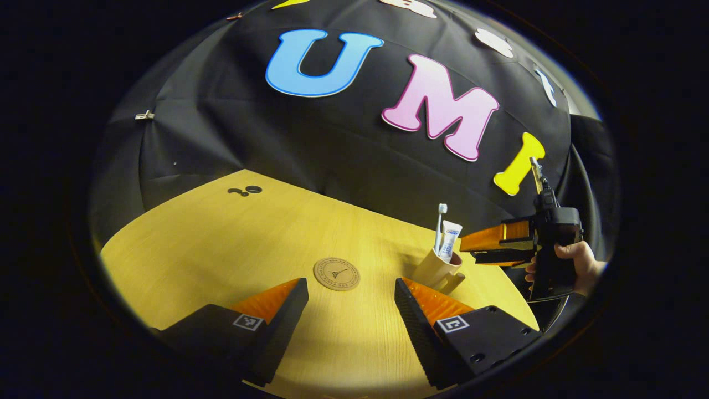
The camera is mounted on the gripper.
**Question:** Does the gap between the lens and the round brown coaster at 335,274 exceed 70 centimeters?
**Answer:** no

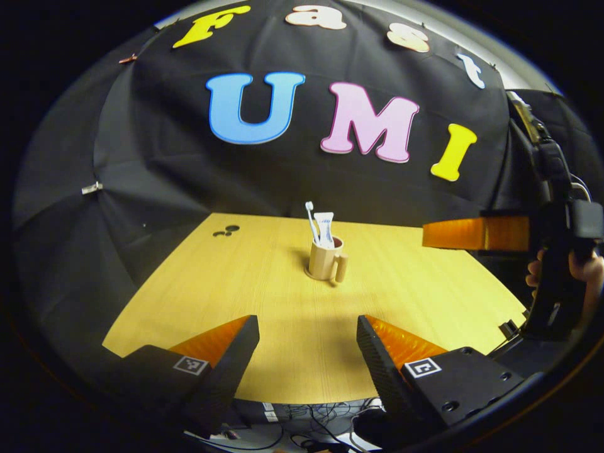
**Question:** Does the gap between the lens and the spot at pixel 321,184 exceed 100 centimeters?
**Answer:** no

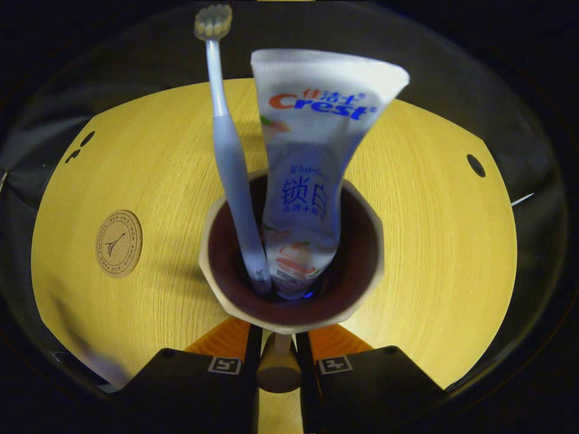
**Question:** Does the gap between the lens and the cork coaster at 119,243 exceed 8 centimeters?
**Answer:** yes

